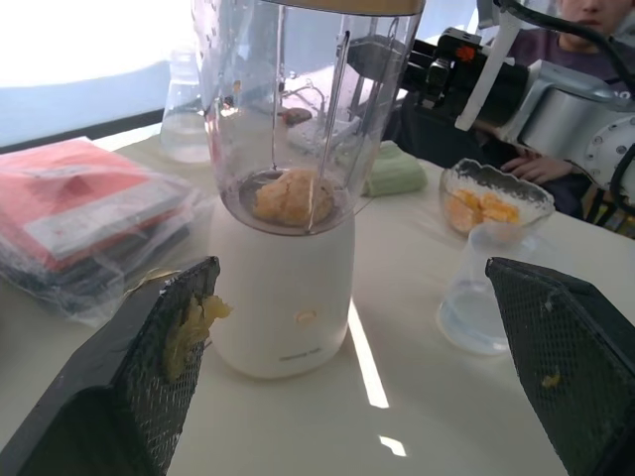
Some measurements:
* **range to the flask at (184, 120):** 60.4cm
* **which nearer the spot at pixel (608, 100) vs the spot at pixel (348, 346):** the spot at pixel (608, 100)
* **the spot at pixel (121, 164) camera range:** 49.3cm
* **depth to the spot at pixel (527, 327):** 8.4cm
* **sensor-to-spot at pixel (69, 203) distance:** 40.6cm
